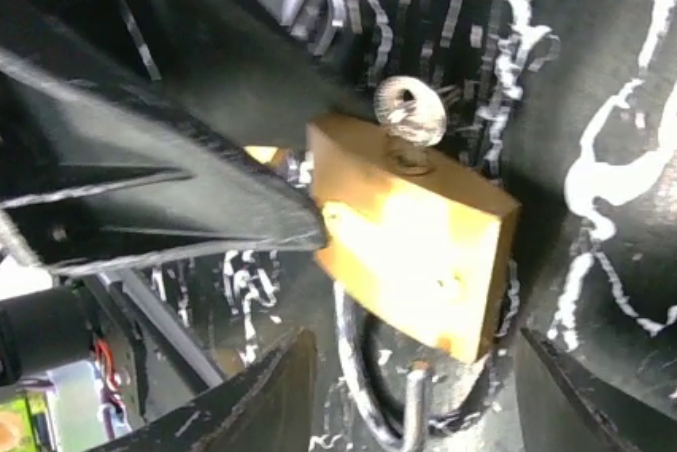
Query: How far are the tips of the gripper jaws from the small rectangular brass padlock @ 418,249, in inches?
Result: 0.9 inches
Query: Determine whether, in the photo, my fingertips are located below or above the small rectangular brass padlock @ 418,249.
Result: below
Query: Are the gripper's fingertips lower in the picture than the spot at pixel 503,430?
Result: no
